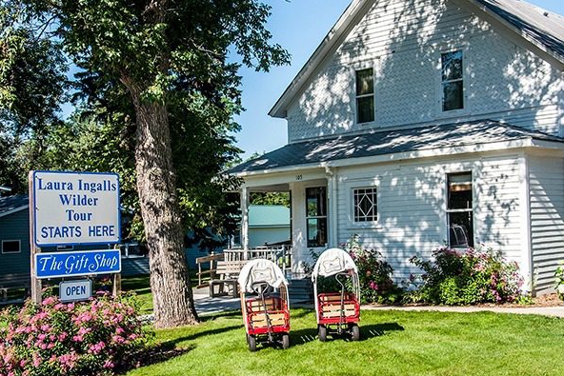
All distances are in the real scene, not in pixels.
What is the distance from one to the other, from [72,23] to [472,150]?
8.24 metres

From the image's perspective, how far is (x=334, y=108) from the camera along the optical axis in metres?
19.0

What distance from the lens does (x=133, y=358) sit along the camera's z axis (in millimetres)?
9512

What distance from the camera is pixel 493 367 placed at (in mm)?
7930

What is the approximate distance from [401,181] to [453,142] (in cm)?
165

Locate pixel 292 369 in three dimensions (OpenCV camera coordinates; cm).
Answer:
(14, 233, 837)

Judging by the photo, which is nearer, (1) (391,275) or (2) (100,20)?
(2) (100,20)

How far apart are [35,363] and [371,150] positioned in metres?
9.64

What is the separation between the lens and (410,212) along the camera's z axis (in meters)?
15.2

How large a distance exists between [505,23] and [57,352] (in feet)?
39.1

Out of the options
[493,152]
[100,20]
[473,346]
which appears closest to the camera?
[473,346]

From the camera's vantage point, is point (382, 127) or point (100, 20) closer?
point (100, 20)

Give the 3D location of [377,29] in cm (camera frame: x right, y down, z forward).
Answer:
(265, -438, 1791)

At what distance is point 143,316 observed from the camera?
1419 centimetres

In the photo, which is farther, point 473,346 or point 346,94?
point 346,94

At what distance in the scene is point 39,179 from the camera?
933 centimetres

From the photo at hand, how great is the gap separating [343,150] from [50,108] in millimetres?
9311

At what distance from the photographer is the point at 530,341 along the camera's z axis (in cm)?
922

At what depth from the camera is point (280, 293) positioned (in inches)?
383

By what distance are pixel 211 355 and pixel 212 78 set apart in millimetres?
6611

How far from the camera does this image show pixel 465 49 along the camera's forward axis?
1610 centimetres

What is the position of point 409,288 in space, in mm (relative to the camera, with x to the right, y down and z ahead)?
(2930, 2325, 15011)

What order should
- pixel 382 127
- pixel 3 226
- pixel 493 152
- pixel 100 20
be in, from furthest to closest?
pixel 3 226, pixel 382 127, pixel 493 152, pixel 100 20
